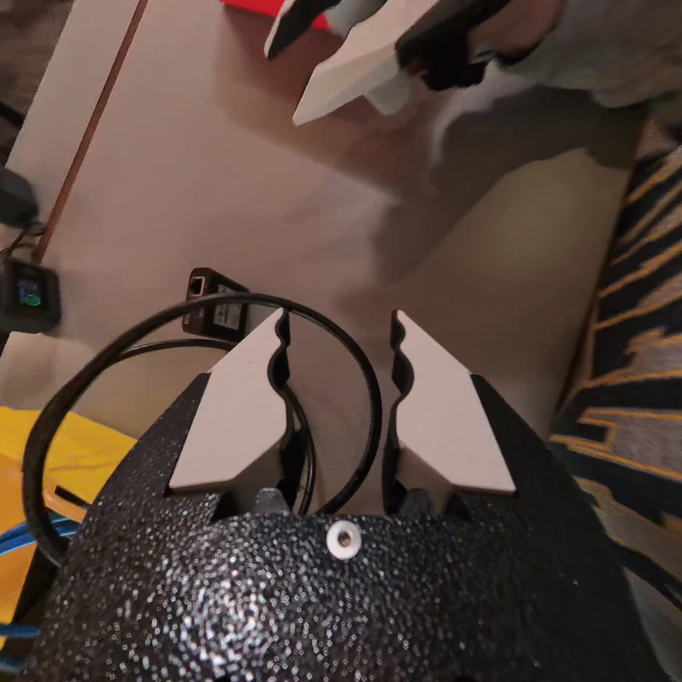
distance between the table at (206, 155) and the spot at pixel (31, 59):
116.8 in
camera range to the spot at pixel (319, 18):
10.9 in
camera-to-spot at pixel (381, 284) distance:
9.2 in
lens-to-table at (206, 155) distance:
12.3 in
the spot at pixel (308, 397) camera range:
9.3 in
